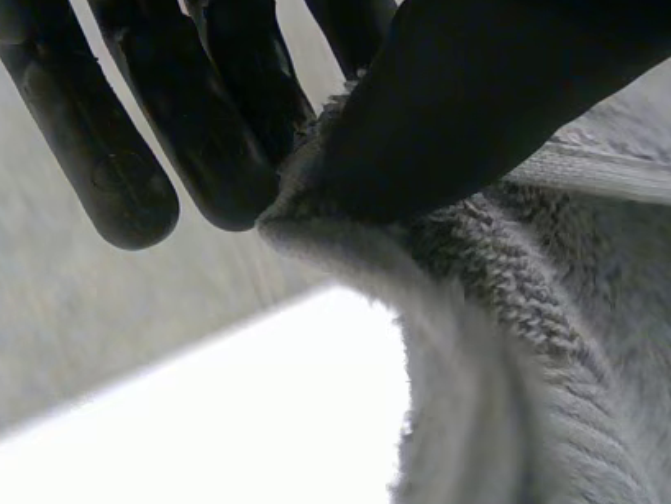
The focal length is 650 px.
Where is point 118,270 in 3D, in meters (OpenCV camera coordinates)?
(-0.236, 0.020, 0.692)

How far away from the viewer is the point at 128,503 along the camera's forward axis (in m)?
0.48

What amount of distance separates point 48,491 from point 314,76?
1.699 ft

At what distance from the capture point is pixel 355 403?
1.724ft

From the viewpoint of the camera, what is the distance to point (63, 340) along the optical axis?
0.68 m

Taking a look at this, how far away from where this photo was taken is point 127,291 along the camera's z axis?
2.292 ft

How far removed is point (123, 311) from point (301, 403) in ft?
0.85

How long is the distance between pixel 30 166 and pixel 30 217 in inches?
2.05

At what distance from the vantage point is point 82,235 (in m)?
0.67

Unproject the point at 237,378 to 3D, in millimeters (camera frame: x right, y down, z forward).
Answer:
(-97, 124, 633)

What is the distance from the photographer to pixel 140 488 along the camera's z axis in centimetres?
49.3

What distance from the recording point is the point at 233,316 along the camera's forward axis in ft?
2.48

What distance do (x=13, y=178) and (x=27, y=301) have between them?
128 mm

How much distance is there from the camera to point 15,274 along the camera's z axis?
0.65 m

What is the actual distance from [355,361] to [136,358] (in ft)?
0.89

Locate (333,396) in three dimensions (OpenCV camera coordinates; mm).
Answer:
(-2, 121, 543)

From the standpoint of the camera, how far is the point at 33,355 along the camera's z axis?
0.66 metres
